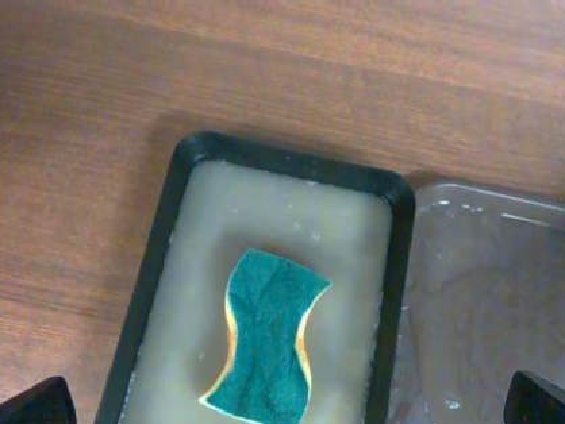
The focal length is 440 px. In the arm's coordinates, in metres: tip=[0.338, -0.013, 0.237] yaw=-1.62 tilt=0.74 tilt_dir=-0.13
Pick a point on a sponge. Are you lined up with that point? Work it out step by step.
Sponge: at (266, 339)
Spot straight below the gripper: (265, 379)
Gap right in the picture: about 0.001 m
Gap up in the picture: about 0.027 m
Picture right, in the arm's axes = (cos(yaw), sin(yaw)) = (cos(-1.62), sin(-1.62)) = (-0.049, -0.999)
Picture up, in the arm's axes = (-sin(yaw), cos(yaw)) = (0.999, -0.049)
Move = gap right * picture right + gap up * picture up = 0.001 * (-0.049, -0.999) + 0.027 * (0.999, -0.049) = (0.027, -0.002) m
New position = tip + move = (0.338, -0.013) + (0.027, -0.002) = (0.365, -0.015) m
Length of the move = sqrt(0.027^2 + (-0.002)^2) = 0.027 m
Lined up (within 0.02 m)? 0.027 >= 0.02, so no
